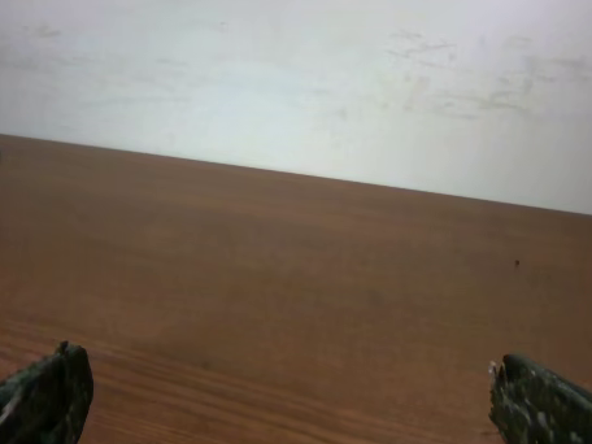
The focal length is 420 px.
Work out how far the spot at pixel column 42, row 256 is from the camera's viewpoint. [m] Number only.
0.420

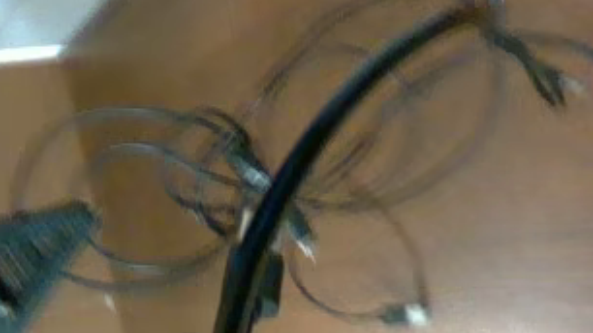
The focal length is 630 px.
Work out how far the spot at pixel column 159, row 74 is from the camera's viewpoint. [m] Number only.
0.755

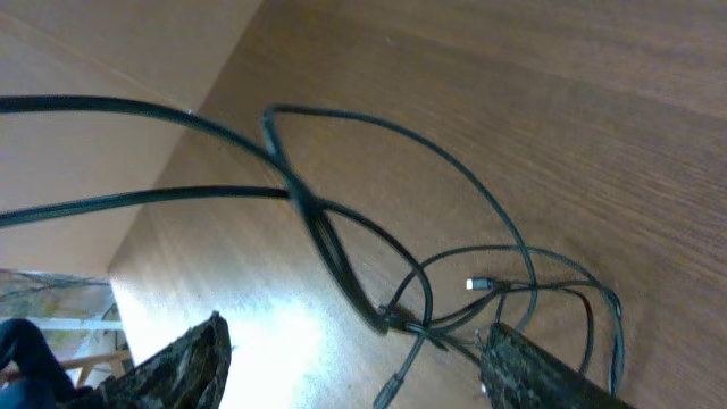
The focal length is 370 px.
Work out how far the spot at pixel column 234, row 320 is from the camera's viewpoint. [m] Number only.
0.493

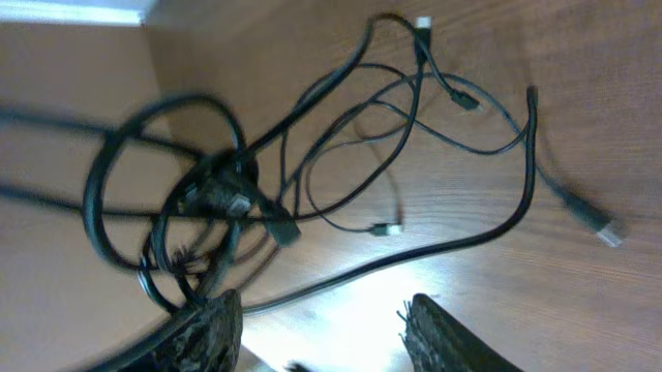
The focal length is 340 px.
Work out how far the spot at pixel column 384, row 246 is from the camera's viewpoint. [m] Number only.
0.390

